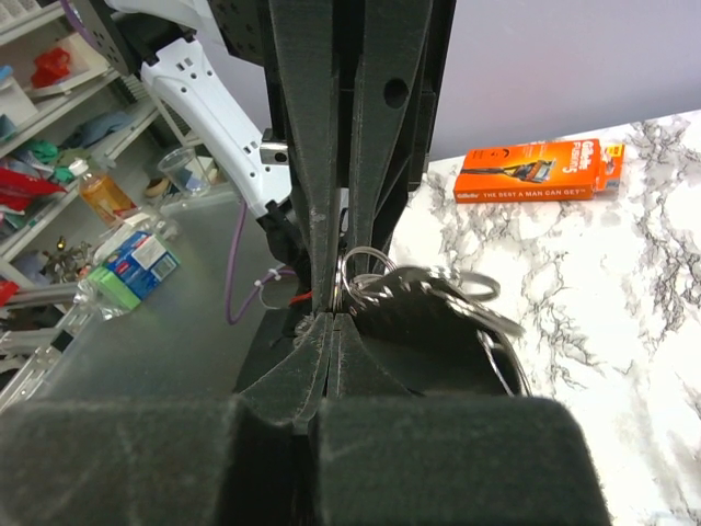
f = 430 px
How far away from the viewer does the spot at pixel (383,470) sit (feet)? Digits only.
0.1
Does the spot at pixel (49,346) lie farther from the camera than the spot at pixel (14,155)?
No
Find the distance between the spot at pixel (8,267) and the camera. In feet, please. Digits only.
5.7
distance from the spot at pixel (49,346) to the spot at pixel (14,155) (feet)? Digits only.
5.2
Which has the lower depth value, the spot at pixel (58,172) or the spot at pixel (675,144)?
spot at pixel (675,144)
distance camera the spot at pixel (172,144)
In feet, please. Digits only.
9.7
